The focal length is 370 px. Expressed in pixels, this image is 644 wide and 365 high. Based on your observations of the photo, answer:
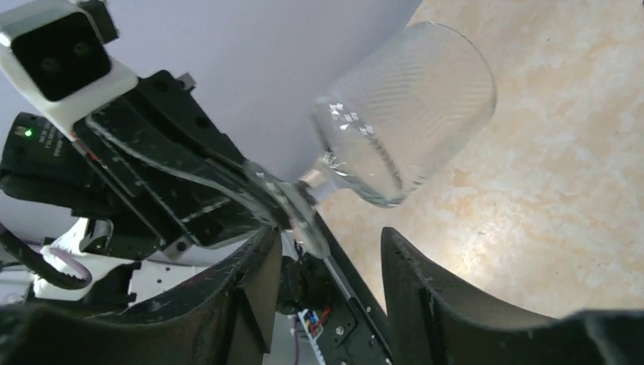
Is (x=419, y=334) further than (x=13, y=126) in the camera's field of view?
No

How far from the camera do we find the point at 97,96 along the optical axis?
0.704 feet

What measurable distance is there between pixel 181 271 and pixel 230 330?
542 millimetres

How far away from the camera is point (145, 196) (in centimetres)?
22.7

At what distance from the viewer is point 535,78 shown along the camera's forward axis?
20.08 inches

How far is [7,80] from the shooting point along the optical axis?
58.9cm

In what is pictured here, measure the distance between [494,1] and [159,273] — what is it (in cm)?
67.8

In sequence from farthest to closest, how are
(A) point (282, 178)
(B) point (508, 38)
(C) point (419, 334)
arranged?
1. (A) point (282, 178)
2. (B) point (508, 38)
3. (C) point (419, 334)

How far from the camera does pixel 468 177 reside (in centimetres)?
55.0

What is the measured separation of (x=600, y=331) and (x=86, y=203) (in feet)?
1.074

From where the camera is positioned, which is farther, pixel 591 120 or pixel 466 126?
pixel 591 120

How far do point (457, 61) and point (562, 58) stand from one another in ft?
1.377

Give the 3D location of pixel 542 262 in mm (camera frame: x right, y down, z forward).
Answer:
(272, 98, 443)

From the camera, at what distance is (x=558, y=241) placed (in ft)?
1.430

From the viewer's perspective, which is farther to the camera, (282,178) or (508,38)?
(282,178)

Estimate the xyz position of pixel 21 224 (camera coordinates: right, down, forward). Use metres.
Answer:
(-0.571, 0.079, 0.727)

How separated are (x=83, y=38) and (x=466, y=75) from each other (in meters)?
0.201

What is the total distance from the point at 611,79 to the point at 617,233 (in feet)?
0.625

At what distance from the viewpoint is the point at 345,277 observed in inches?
27.08

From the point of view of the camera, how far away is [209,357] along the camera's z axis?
6.5 centimetres

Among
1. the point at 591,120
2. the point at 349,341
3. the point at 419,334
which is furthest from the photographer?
the point at 349,341

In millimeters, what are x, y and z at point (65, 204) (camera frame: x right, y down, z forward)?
(-190, 16, 281)

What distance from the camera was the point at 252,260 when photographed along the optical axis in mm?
105
